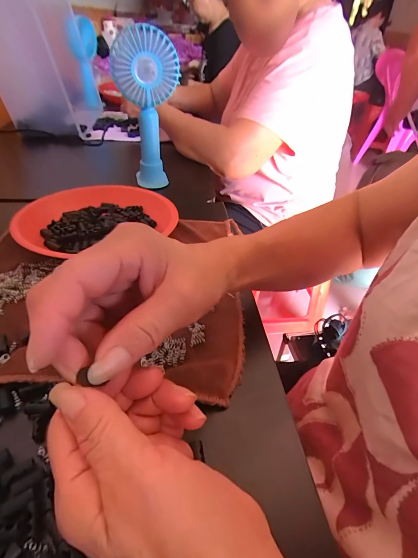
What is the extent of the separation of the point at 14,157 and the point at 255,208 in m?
0.618

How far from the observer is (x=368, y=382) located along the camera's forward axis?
21.9cm

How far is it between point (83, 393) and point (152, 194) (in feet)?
1.191

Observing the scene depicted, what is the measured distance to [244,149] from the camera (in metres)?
0.612

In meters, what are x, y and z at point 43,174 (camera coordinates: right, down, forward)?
(-0.447, -0.281, 0.845)

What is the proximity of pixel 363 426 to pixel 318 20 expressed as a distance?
2.501 feet

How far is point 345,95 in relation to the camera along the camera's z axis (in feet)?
2.488

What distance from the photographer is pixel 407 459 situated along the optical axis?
6.98 inches

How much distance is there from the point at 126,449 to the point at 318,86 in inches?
31.85

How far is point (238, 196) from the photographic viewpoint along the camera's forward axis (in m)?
0.867

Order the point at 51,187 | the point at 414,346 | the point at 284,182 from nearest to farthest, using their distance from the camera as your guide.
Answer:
1. the point at 414,346
2. the point at 284,182
3. the point at 51,187

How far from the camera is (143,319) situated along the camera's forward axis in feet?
0.537

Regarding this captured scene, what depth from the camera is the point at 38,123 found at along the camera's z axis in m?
0.858

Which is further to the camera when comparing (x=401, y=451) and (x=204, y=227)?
(x=204, y=227)

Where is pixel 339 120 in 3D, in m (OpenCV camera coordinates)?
(0.329, -0.397, 0.787)

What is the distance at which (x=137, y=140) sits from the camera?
781 mm

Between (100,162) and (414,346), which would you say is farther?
(100,162)

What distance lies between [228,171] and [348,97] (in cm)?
40.8

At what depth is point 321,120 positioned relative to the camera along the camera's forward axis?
75.3cm

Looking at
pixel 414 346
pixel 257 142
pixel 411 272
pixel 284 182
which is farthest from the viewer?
pixel 284 182

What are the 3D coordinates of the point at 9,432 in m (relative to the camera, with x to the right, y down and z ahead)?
(-0.144, 0.111, 0.226)

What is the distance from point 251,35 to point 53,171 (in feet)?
2.110
